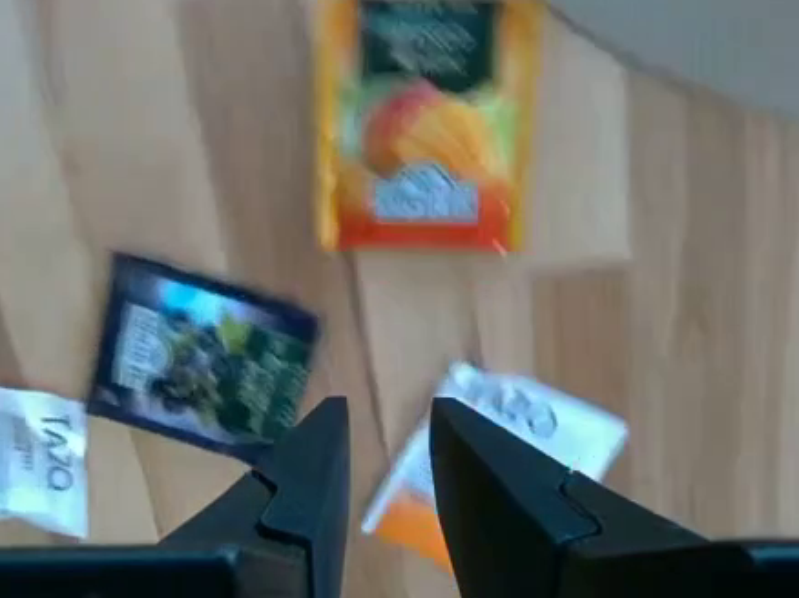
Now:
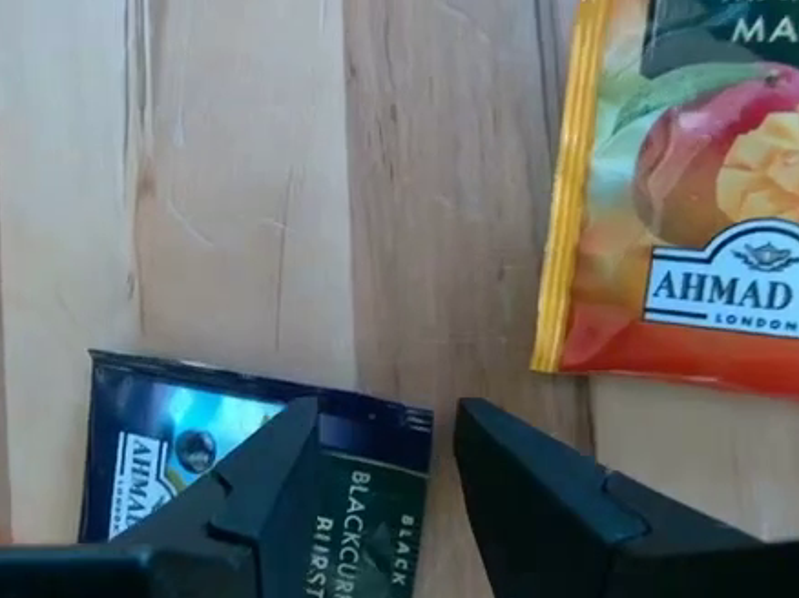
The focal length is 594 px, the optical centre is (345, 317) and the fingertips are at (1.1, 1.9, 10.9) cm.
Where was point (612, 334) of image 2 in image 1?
[362, 228]
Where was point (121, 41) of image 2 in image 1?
[22, 45]
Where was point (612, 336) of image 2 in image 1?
[362, 229]
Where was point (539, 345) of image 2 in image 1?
[323, 236]
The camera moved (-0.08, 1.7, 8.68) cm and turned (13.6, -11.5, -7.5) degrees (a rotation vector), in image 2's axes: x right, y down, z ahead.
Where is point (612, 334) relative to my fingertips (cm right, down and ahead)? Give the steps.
In image 1: (362, 228)
Lens distortion: small
With the camera's turn undone = (362, 228) rotated by (-13.6, 11.5, 7.5) degrees = (486, 380)
Disparity in x = 486 - 612 = -126 px
Pixels from centre = 486 - 345 = 141 px
Depth = (focal length * move right - pixels from centre * move ahead) / disparity = (594 * (-0.08) - 141 * 8.68) / (-126) = (-47.52 - 1223.88) / (-126) = -1271.4 / (-126) = 10.1 cm
Right of the camera = (x - centre x) * depth / focal length = (612 - 345) * 10.1 / 594 = 4.5 cm
Down from the camera = (y - centre y) * depth / focal length = (334 - 317) * 10.1 / 594 = 0.3 cm
Offset = (right, down, depth) - fingertips = (4.5, 0.3, 10.1) - (1.1, 1.9, 10.9) = (3.4, -1.6, -0.8) cm
Is that point where the fingertips would close? maybe
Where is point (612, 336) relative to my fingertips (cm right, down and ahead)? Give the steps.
In image 1: (362, 229)
Lens distortion: small
With the camera's turn undone = (362, 229) rotated by (-13.6, 11.5, 7.5) degrees = (486, 381)
Disparity in x = 486 - 612 = -126 px
Pixels from centre = 486 - 345 = 141 px
Depth = (focal length * move right - pixels from centre * move ahead) / disparity = (594 * (-0.08) - 141 * 8.68) / (-126) = (-47.52 - 1223.88) / (-126) = -1271.4 / (-126) = 10.1 cm
Right of the camera = (x - centre x) * depth / focal length = (612 - 345) * 10.1 / 594 = 4.5 cm
Down from the camera = (y - centre y) * depth / focal length = (336 - 317) * 10.1 / 594 = 0.3 cm
Offset = (right, down, depth) - fingertips = (4.5, 0.3, 10.1) - (1.1, 1.9, 10.9) = (3.4, -1.6, -0.8) cm
Is that point where the fingertips would close? maybe
